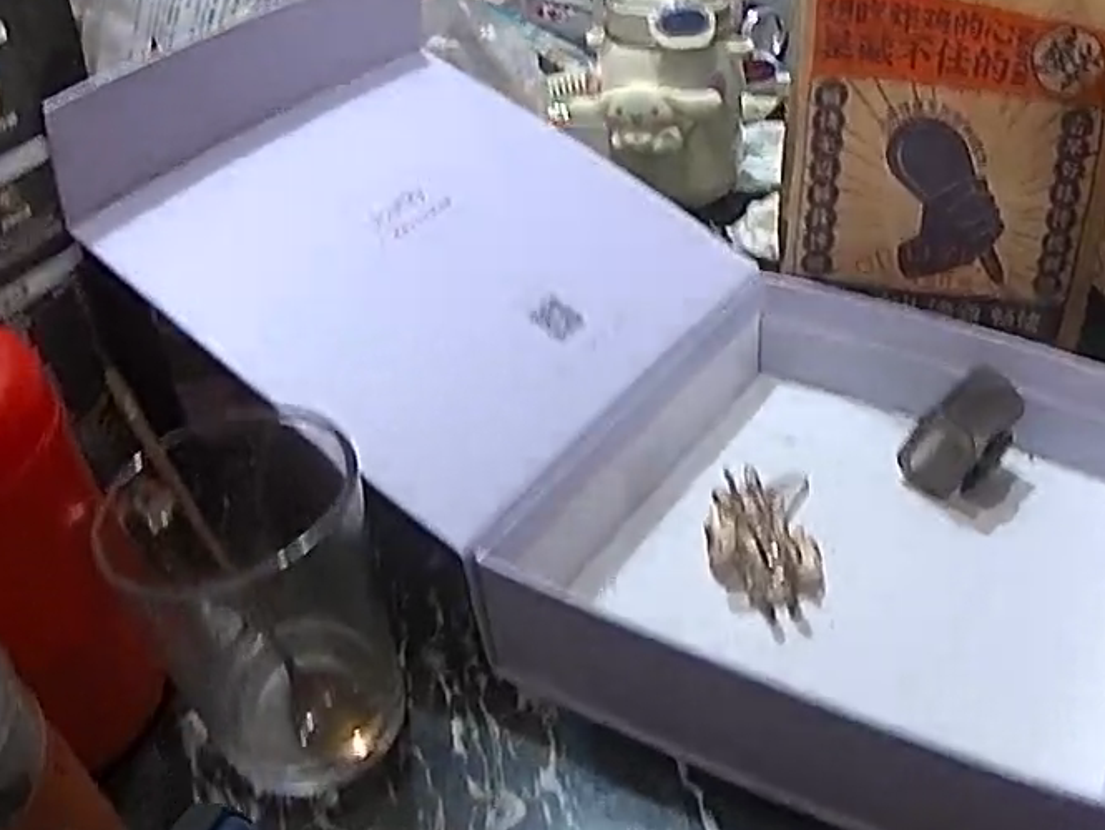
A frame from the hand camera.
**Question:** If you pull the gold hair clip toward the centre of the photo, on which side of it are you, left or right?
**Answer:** left

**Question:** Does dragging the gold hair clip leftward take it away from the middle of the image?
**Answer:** no

